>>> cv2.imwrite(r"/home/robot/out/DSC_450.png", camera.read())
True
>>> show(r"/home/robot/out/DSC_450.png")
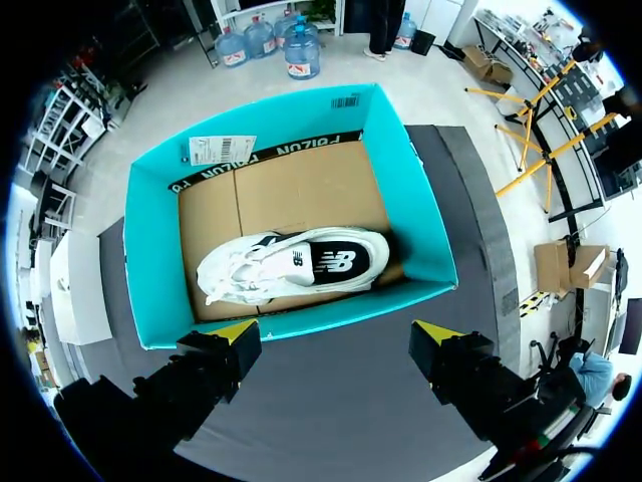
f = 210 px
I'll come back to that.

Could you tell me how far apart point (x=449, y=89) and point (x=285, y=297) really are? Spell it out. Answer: two hundred nineteen centimetres
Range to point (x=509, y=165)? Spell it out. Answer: one hundred twenty-six centimetres
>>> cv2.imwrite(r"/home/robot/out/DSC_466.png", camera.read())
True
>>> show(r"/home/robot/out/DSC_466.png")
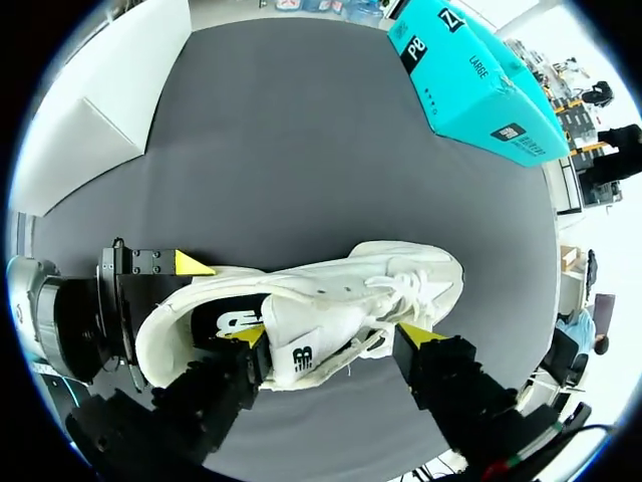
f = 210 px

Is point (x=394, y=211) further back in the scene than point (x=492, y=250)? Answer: no
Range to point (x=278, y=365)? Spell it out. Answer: ten centimetres
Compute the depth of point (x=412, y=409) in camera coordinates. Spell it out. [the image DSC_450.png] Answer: thirty-one centimetres
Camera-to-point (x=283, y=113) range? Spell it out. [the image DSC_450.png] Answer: twenty-five centimetres
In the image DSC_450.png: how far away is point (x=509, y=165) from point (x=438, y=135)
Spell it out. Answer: one hundred sixty centimetres
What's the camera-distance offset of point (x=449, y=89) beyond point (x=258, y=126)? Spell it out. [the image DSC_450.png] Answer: one hundred nine centimetres
